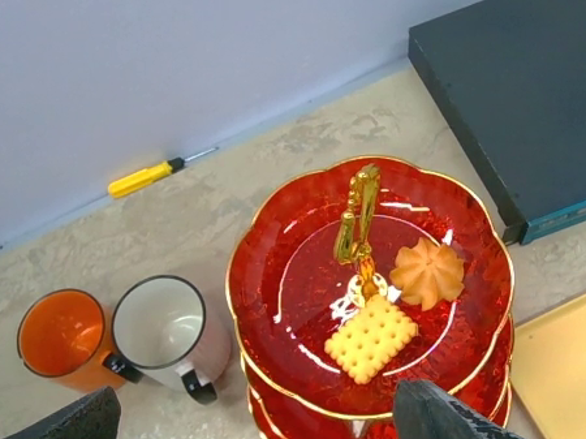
If a curtain were drawn across the photo starting from the right edge, would the yellow screwdriver located at [154, 173] be hidden before the centre is?
A. no
B. yes
Answer: A. no
To put the yellow screwdriver located at [154, 173] at the image centre by turning the camera, should the camera turn left or right?
A. left
B. right
Answer: A. left
With y pointing up, when moving the mouse from the orange mug located at [65, 340] to the yellow screwdriver located at [154, 173], is the vertical offset positive or negative?
A. negative
B. positive
Answer: B. positive
Scanning the photo from right to left, which object comes up first: the white mug located at [162, 336] or the orange mug located at [65, 340]?
A. the orange mug
B. the white mug
Answer: B. the white mug
